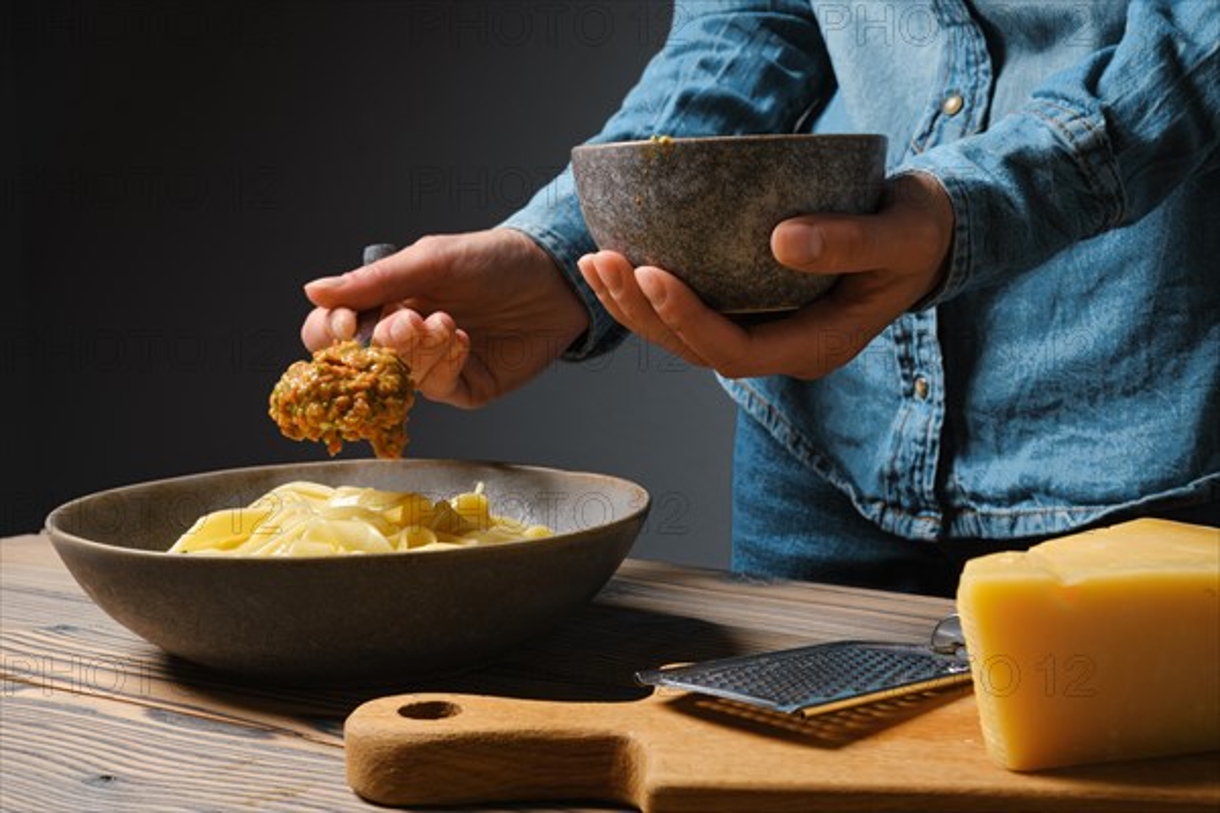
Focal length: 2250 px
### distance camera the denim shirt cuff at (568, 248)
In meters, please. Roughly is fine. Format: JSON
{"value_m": 1.14}

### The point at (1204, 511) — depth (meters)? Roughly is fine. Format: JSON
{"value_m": 1.10}

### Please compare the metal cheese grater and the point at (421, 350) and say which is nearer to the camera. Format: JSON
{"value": "metal cheese grater"}

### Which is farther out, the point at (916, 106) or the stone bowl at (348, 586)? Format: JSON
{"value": "point at (916, 106)"}

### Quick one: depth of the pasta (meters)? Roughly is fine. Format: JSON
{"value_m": 0.94}

